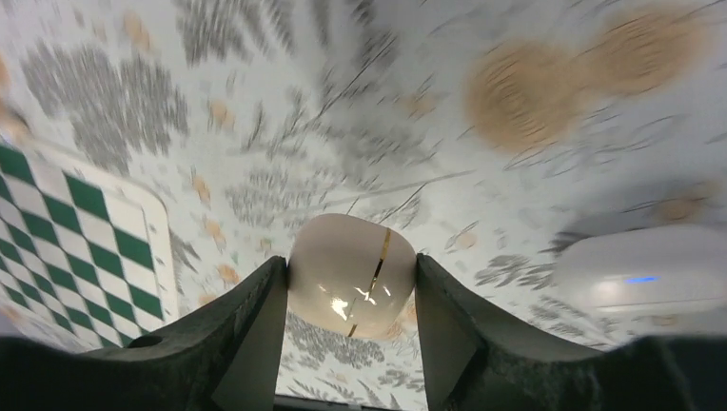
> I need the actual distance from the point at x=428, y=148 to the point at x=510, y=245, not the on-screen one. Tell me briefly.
Best guess: 0.065 meters.
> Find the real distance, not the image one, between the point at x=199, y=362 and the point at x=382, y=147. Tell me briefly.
~0.155 meters
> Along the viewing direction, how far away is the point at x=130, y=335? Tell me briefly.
Looks like 0.443 meters.
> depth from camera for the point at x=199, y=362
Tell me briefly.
The camera is 0.060 meters from the point at x=199, y=362.
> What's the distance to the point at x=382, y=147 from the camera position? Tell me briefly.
Roughly 0.202 meters from the viewpoint.
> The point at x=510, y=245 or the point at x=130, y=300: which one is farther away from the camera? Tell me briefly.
the point at x=130, y=300
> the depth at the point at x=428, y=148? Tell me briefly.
Close to 0.193 meters.
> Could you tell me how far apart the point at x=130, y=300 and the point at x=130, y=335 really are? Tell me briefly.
Straight line: 0.078 meters.
